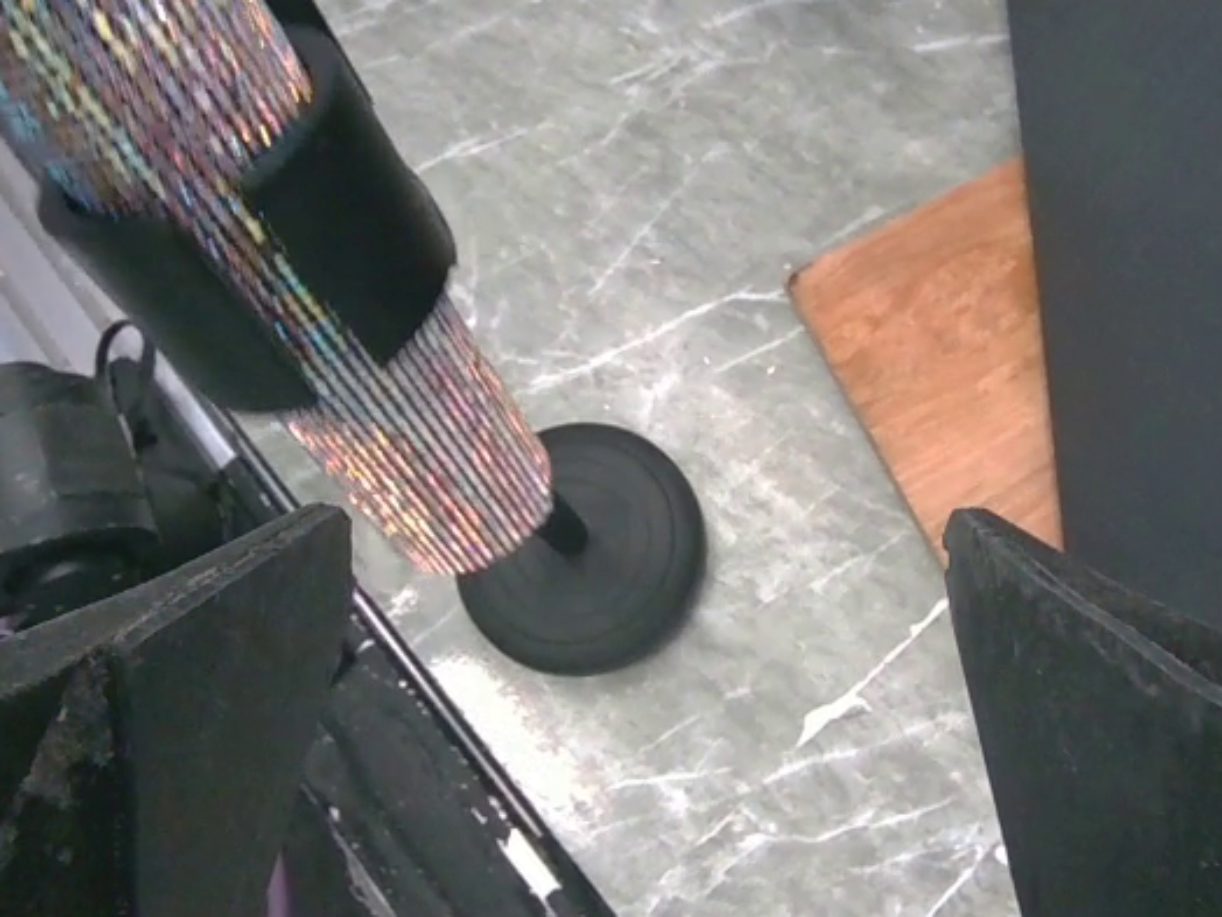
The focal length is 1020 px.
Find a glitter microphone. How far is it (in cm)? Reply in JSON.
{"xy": [239, 206], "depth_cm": 13.8}
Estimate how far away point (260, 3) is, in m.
0.135
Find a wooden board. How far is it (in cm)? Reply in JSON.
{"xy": [919, 297], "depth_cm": 44.5}
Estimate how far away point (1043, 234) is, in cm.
42.0
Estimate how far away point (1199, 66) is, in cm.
33.4
